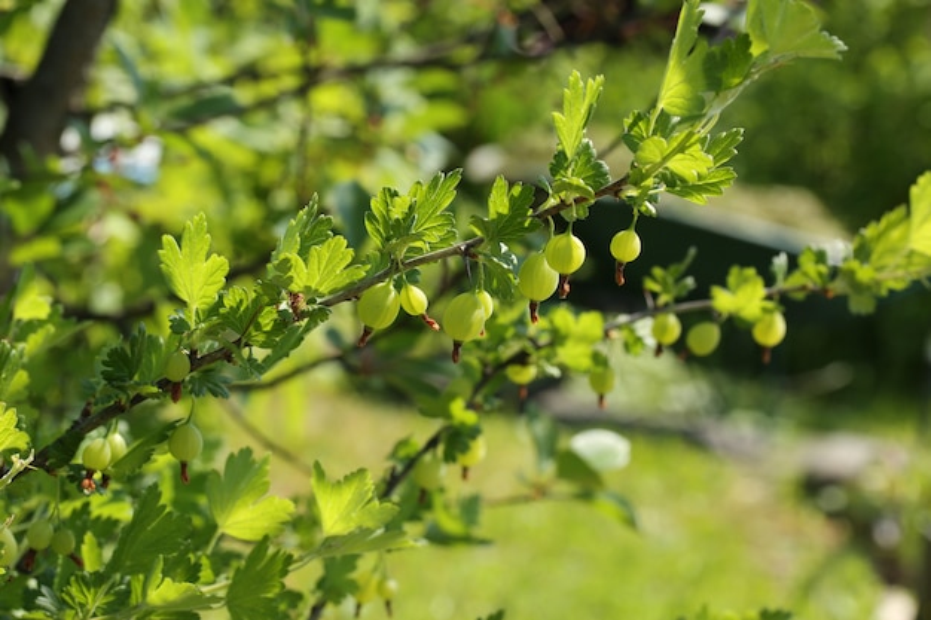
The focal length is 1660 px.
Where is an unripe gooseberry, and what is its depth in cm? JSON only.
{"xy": [537, 281], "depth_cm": 39.9}
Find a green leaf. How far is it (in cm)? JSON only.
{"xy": [194, 266], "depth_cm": 39.3}
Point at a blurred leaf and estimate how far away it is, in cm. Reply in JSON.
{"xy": [246, 498], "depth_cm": 44.6}
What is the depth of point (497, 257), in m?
0.390
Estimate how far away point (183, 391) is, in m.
0.411
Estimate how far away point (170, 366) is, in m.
0.398
